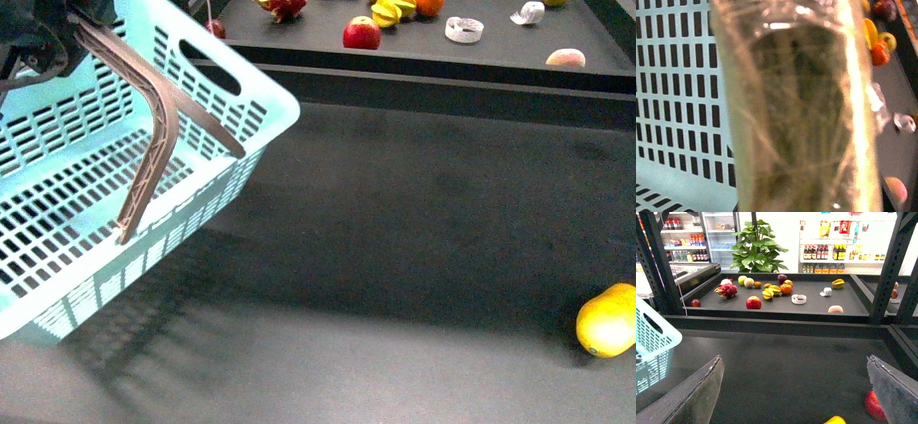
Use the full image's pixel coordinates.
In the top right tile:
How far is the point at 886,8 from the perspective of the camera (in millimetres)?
1323

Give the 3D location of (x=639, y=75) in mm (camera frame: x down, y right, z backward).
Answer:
(-31, -141, -316)

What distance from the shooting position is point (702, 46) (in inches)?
10.76

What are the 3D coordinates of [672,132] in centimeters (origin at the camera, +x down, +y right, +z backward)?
(2.6, -10.3, -30.7)

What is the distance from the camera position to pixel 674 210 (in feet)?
0.941

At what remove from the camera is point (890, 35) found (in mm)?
1221

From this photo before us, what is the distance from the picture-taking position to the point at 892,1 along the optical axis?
1338mm

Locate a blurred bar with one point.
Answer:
[800, 123]

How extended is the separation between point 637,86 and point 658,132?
0.174 ft

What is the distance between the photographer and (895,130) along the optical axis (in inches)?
50.49

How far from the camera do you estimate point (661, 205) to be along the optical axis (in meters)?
0.289

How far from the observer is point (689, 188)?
303mm

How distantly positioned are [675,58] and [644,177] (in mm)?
135
